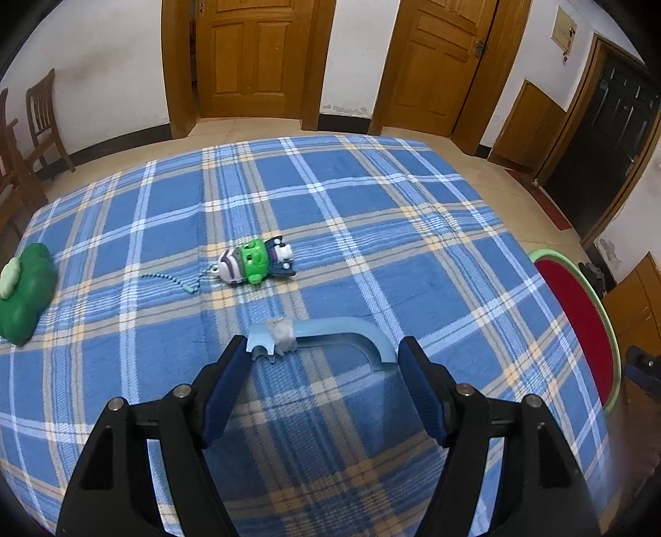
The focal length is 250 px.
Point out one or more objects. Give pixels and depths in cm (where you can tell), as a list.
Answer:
- blue plaid table (372, 215): 19.4 cm
- green toy (24, 285)

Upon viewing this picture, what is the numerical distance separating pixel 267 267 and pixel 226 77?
1891 millimetres

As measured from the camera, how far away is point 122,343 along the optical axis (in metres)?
0.108

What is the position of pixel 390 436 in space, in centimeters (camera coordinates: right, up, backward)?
(3.1, -8.1, -10.4)

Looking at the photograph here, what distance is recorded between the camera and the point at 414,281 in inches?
6.33

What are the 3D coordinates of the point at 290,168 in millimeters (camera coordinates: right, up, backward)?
(-34, 97, -220)

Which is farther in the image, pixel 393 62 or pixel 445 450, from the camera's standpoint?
pixel 393 62

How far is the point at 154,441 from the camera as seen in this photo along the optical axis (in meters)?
0.083

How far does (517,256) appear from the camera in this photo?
7.70 inches

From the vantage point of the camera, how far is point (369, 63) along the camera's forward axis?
3.686 ft

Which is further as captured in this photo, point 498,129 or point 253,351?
point 498,129

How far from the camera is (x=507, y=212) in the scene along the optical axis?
130.6 centimetres

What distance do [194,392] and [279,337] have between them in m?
0.053

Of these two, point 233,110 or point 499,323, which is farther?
point 233,110

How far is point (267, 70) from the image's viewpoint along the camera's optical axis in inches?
49.78

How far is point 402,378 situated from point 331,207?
13.3 centimetres

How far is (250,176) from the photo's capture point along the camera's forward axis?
207 millimetres

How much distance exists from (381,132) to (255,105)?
0.932m
